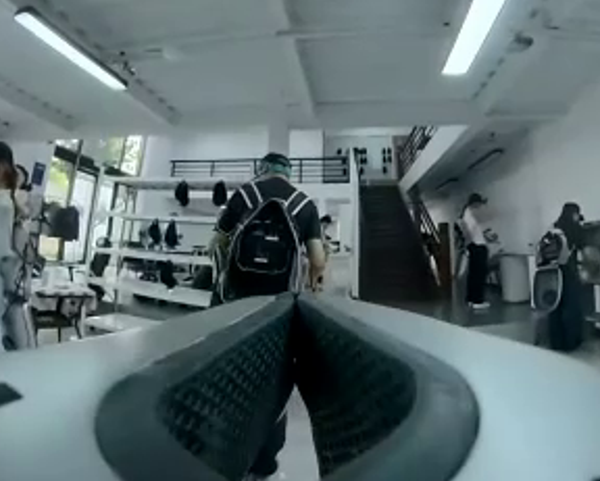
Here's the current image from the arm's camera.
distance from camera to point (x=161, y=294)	11 feet
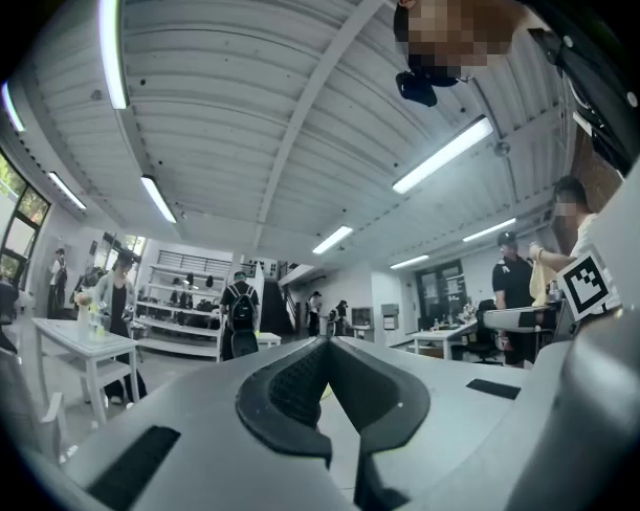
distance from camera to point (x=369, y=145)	5 feet
